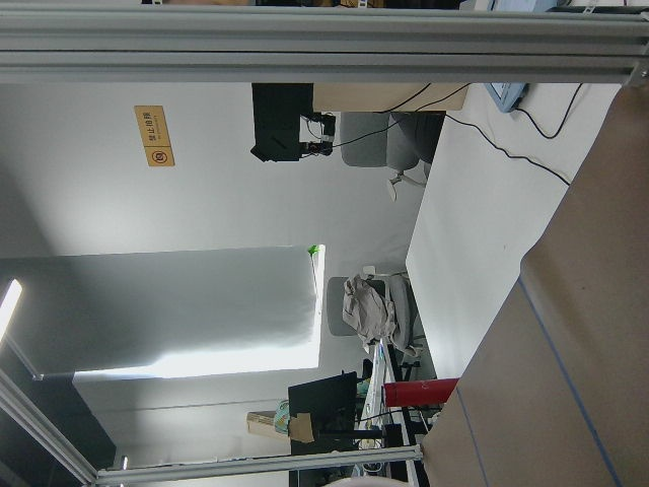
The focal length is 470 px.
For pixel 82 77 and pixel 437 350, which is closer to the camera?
pixel 82 77

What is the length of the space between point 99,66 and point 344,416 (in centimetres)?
204.1

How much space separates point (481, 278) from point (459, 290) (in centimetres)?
14.2

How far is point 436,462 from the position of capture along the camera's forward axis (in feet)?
4.057

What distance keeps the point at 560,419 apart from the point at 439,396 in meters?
0.597

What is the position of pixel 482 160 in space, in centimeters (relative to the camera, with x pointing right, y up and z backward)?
(37.5, 19.5, -112.5)

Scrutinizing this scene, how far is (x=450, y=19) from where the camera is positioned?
42.9cm

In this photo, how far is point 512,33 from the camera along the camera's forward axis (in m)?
0.441

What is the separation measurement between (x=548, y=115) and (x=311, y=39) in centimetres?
60.1

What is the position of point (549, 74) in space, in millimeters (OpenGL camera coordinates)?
(226, 169, -473)

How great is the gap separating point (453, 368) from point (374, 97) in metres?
0.795

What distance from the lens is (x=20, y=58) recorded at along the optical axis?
1.333 feet

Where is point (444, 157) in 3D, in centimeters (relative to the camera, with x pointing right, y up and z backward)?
(34.5, 24.4, -136.0)

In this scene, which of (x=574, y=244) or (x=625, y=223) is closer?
(x=625, y=223)

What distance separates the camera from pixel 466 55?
45.0cm

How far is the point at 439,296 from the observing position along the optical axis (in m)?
1.461

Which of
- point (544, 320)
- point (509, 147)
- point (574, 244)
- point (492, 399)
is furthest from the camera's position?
point (509, 147)

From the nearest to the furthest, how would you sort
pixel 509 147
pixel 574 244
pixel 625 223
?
pixel 625 223, pixel 574 244, pixel 509 147

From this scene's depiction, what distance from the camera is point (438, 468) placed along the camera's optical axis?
1.230 meters

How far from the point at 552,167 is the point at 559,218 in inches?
8.90

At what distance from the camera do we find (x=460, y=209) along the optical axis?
1.270 metres

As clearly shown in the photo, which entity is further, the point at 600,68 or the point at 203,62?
the point at 600,68

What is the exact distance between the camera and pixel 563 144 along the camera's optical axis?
2.672 feet
